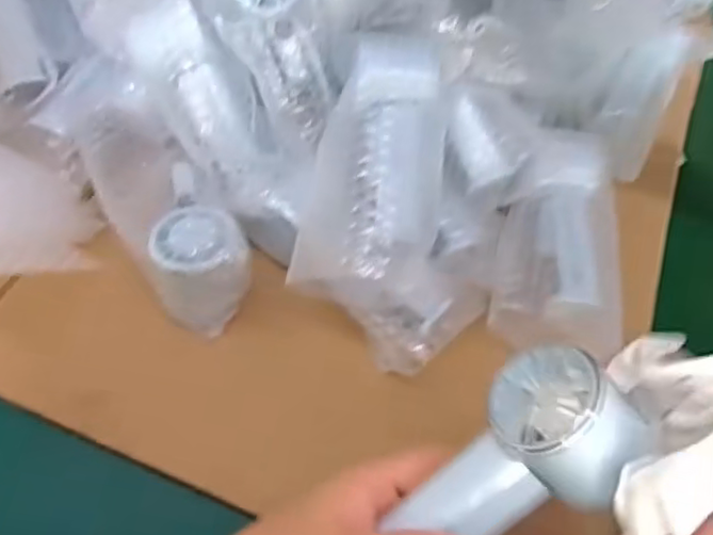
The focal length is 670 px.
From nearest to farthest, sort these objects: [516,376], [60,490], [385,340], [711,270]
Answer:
[516,376] < [385,340] < [60,490] < [711,270]

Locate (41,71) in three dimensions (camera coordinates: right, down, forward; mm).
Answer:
(-249, -154, 531)

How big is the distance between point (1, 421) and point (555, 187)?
427 mm

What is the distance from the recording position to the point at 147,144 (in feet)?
1.625

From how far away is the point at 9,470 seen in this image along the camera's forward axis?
18.12 inches

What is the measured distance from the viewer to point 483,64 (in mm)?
492

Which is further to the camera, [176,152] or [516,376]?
[176,152]

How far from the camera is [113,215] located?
0.458 metres

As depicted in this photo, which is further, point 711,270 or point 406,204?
point 711,270

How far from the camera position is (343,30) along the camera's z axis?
1.581ft

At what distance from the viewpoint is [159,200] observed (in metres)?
0.470

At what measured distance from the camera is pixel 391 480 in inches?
12.78

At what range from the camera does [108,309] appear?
1.634ft

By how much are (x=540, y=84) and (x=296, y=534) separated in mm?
367

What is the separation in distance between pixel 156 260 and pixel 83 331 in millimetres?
110

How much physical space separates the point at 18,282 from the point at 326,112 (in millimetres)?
247

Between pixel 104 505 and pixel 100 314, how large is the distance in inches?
5.44

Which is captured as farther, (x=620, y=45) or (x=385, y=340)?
(x=620, y=45)

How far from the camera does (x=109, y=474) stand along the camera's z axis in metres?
0.494

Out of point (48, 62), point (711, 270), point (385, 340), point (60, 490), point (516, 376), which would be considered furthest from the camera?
point (711, 270)

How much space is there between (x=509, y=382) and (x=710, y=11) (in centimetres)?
58.4

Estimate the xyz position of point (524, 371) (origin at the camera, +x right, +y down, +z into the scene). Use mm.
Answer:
(78, 48, 313)

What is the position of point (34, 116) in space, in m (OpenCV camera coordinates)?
(-0.251, -0.118, 0.526)
